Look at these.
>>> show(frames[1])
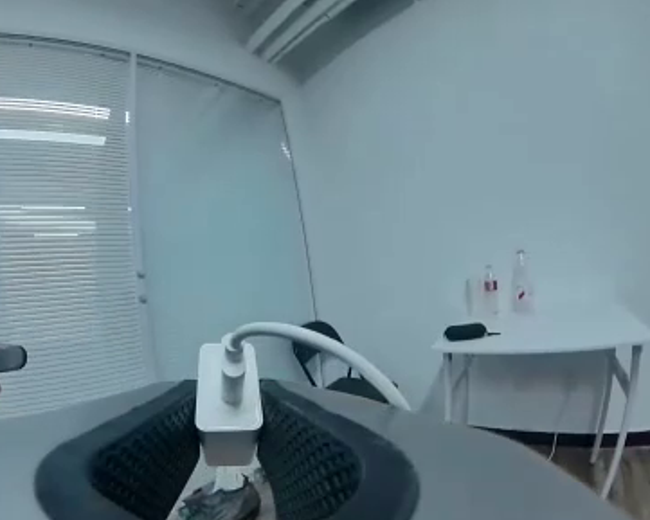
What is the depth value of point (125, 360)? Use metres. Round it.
Approx. 0.9 metres

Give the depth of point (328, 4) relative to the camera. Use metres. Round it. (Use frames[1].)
Approx. 1.5 metres

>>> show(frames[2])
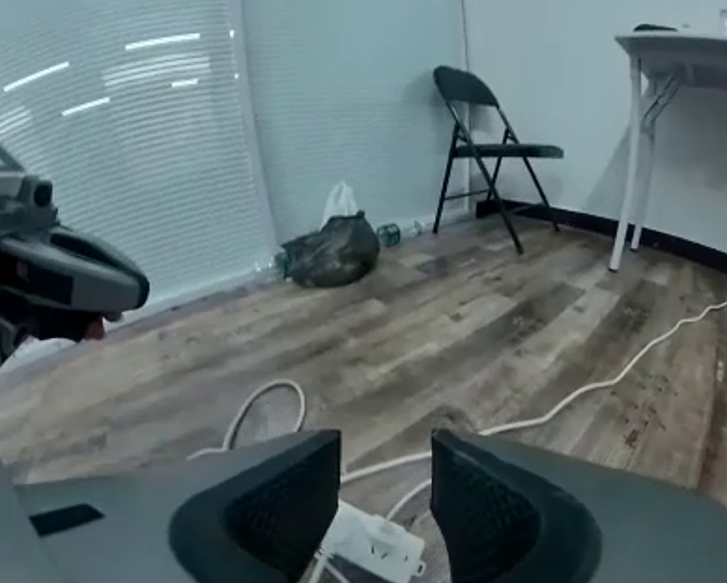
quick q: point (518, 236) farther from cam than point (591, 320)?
Yes

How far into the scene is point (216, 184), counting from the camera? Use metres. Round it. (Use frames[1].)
Approx. 1.4 metres

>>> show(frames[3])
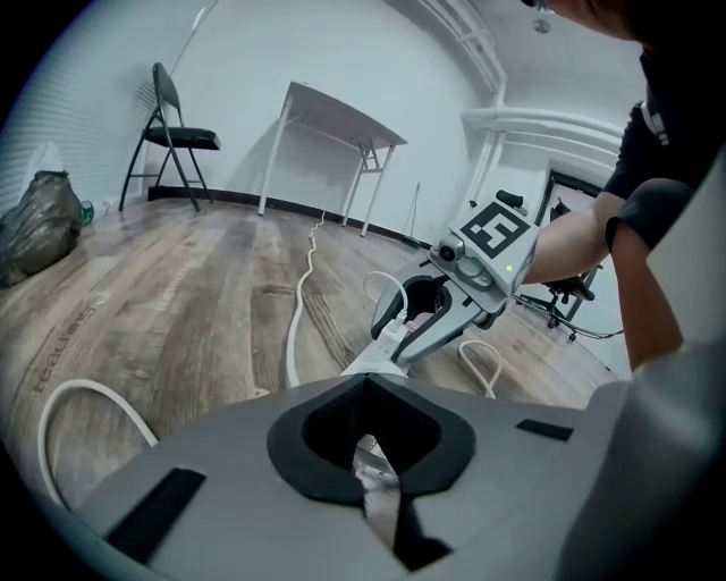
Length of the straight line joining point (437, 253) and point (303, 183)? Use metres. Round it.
Approx. 1.6 metres

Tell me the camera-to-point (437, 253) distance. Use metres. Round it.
Approx. 0.2 metres

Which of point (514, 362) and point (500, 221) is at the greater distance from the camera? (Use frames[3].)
Point (514, 362)

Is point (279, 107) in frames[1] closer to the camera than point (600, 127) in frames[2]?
No

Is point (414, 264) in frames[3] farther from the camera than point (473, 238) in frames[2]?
No

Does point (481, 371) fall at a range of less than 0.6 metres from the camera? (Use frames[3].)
Yes

